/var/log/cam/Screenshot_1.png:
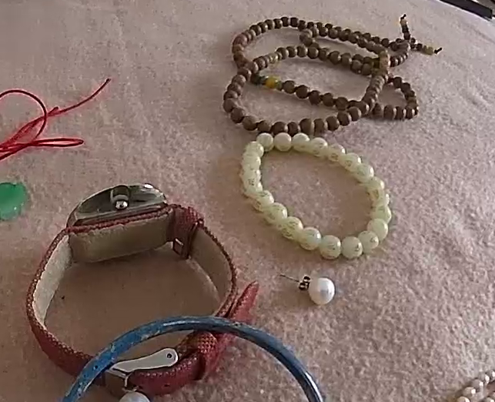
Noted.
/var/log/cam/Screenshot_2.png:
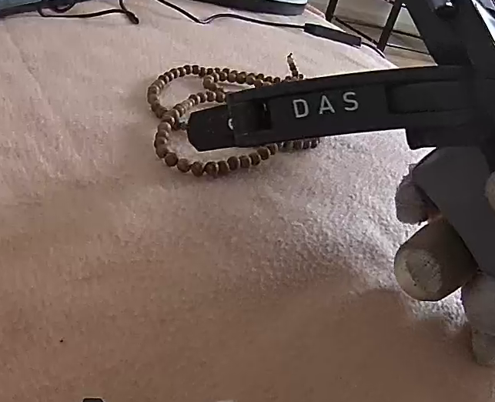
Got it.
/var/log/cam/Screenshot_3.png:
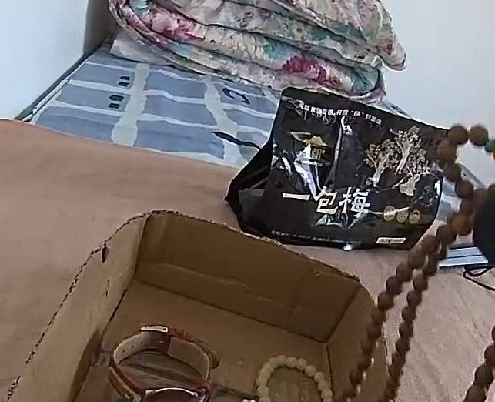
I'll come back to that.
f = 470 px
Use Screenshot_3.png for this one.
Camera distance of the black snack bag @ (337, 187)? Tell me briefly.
Depth: 18.4 inches.
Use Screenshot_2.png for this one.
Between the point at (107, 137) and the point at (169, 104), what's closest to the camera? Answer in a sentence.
The point at (107, 137) is closest.
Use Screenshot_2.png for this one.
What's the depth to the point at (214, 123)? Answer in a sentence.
Its depth is about 8.0 inches.
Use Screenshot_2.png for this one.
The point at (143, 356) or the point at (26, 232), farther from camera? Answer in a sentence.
The farther one is the point at (26, 232).
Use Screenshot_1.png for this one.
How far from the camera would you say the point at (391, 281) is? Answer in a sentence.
It's about 6.3 inches away.
